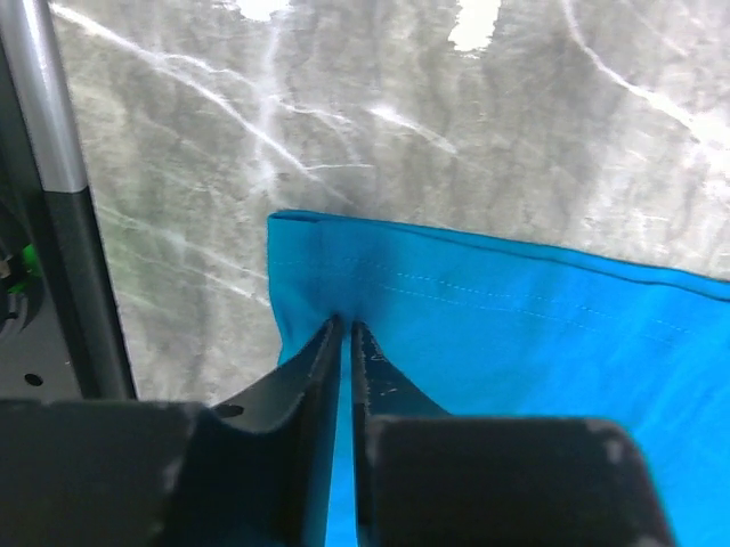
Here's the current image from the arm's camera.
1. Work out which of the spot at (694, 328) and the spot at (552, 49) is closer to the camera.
spot at (552, 49)
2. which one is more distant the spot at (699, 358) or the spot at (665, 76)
spot at (699, 358)
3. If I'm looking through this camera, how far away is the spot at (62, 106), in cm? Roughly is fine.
12
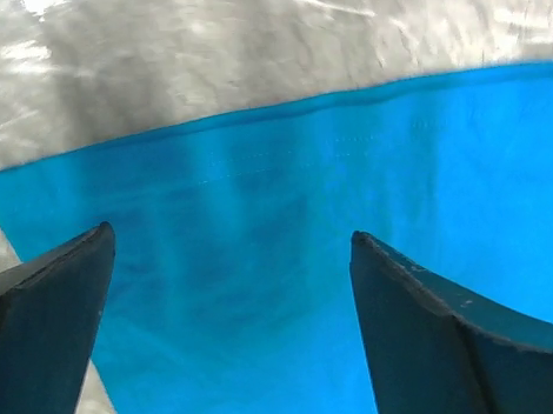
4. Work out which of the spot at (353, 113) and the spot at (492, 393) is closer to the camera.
spot at (492, 393)
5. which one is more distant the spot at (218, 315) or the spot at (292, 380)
spot at (292, 380)
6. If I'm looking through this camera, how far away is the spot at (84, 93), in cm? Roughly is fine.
15
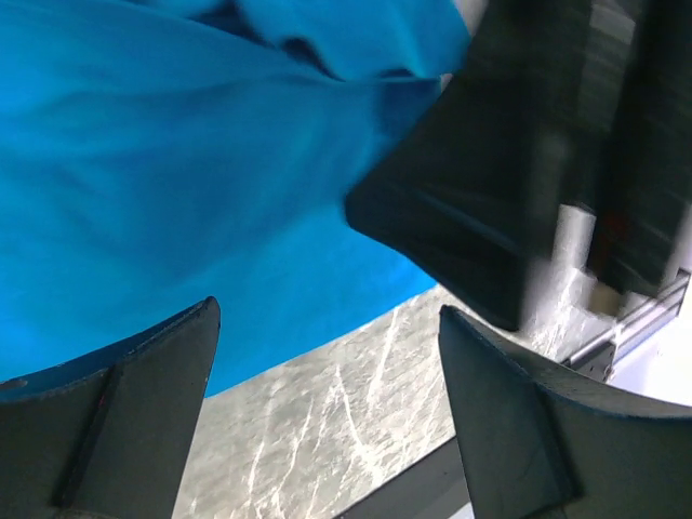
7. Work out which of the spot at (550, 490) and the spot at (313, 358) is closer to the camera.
spot at (550, 490)
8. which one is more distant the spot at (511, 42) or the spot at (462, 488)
spot at (462, 488)
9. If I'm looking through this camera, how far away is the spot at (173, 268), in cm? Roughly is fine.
18
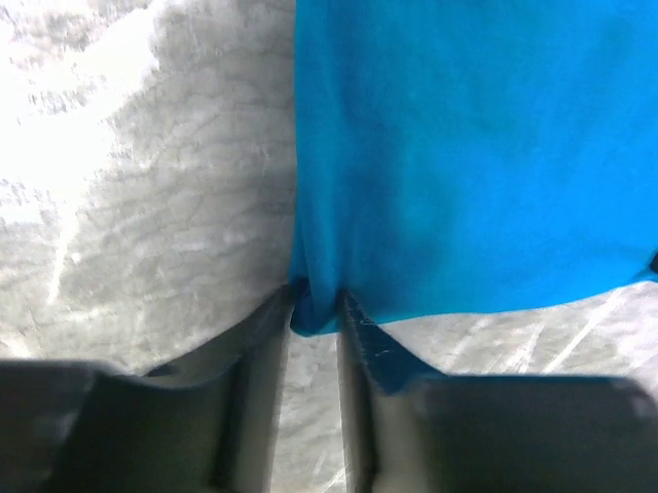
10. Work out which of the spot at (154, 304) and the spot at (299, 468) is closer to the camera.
spot at (154, 304)
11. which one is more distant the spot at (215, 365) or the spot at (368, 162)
spot at (368, 162)
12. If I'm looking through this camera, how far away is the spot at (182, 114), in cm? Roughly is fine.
11
